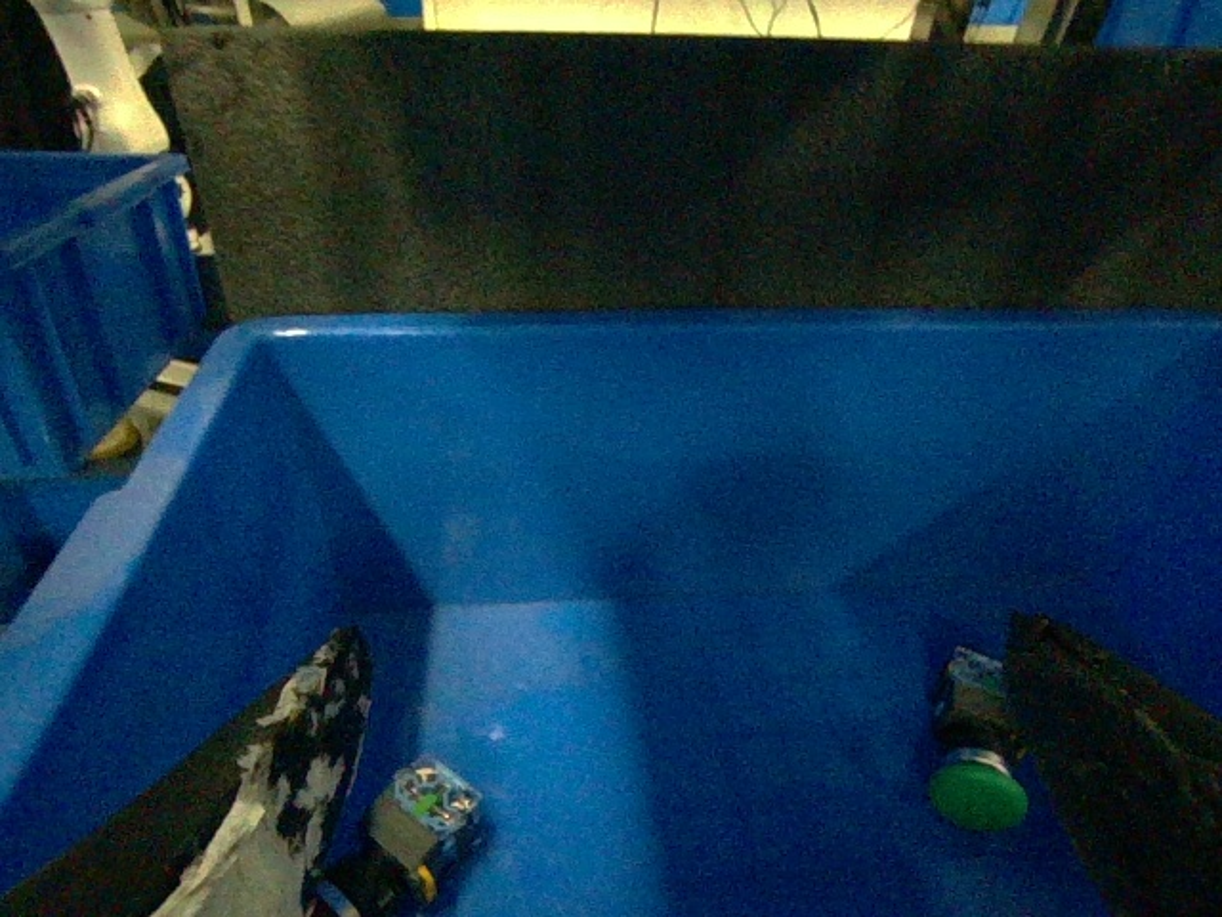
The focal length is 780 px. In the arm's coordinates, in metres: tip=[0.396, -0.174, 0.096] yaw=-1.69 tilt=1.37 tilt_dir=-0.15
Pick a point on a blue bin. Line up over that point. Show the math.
Blue bin: at (631, 341)
Spot straight below the gripper: below the image
Offset right in the image ≈ 0.003 m
Offset up in the image ≈ 0.226 m
Image right, in the arm's axes = (cos(yaw), sin(yaw)) = (cos(-1.69), sin(-1.69)) = (-0.119, -0.993)
Image up, in the arm's axes = (-sin(yaw), cos(yaw)) = (0.993, -0.119)
Move = offset right · image right + offset up · image up = 0.003 · (-0.119, -0.993) + 0.226 · (0.993, -0.119) = (0.224, -0.030) m
Goal = tip + move = (0.396, -0.174) + (0.224, -0.030) = (0.620, -0.204) m
Distance to move = √(0.224² + (-0.030)²) = 0.226 m
Lined up before moving (within 0.02 m)? 0.226 ≥ 0.02, so no
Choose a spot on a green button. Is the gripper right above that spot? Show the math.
Green button: at (980, 780)
Spot straight below the gripper: below the image
Offset right in the image ≈ 0.154 m
Offset up in the image ≈ 0.088 m
Image right, in the arm's axes = (cos(yaw), sin(yaw)) = (cos(-1.69), sin(-1.69)) = (-0.119, -0.993)
Image up, in the arm's axes = (-sin(yaw), cos(yaw)) = (0.993, -0.119)
Move = offset right · image right + offset up · image up = 0.154 · (-0.119, -0.993) + 0.088 · (0.993, -0.119) = (0.069, -0.163) m
Goal = tip + move = (0.396, -0.174) + (0.069, -0.163) = (0.465, -0.337) m
Distance to move = √(0.069² + (-0.163)²) = 0.177 m
Lined up (within 0.02 m)? 0.177 ≥ 0.02, so no
